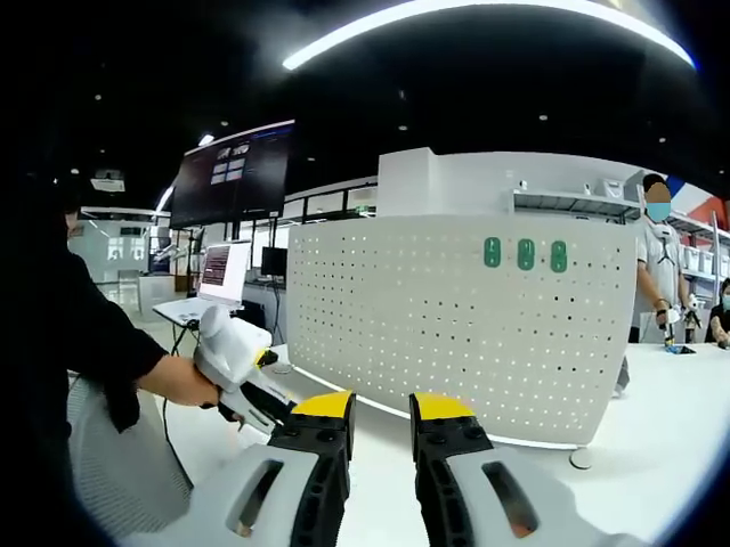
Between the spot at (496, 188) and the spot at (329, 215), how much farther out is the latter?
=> 207cm
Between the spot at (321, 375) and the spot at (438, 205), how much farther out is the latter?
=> 227cm
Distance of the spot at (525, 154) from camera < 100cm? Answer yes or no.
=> No
